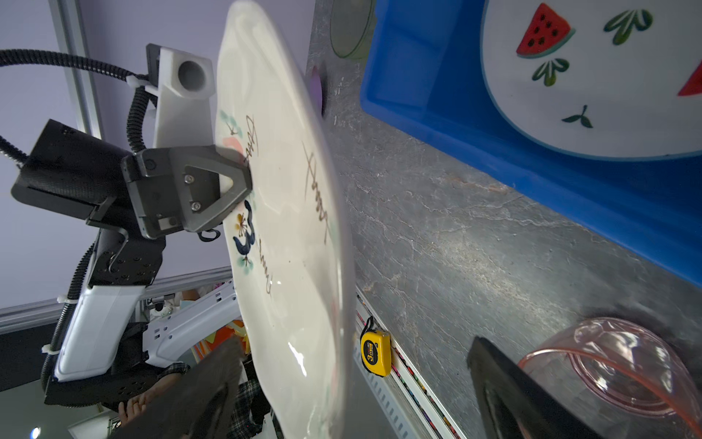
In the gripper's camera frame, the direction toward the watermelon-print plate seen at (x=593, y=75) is up.
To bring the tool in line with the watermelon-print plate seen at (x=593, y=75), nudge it right.
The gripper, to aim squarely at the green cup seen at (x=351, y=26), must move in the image up.
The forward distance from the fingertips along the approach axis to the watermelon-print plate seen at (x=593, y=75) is 11.8cm.
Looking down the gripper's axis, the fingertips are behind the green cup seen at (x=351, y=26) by 27.1cm.
